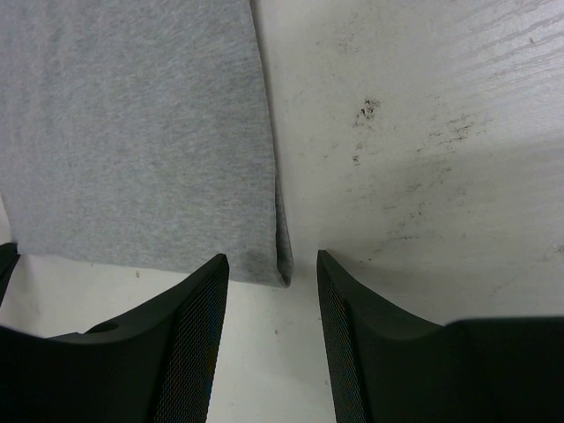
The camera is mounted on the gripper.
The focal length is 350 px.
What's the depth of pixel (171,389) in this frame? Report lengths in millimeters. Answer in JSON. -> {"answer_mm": 78}
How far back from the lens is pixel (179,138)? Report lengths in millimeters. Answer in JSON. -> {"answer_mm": 189}
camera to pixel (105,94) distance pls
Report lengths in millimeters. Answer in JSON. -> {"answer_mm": 221}
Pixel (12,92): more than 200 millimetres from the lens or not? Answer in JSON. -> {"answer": true}
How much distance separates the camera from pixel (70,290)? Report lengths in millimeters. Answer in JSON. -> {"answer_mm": 326}
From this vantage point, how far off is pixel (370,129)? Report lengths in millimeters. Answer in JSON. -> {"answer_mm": 127}
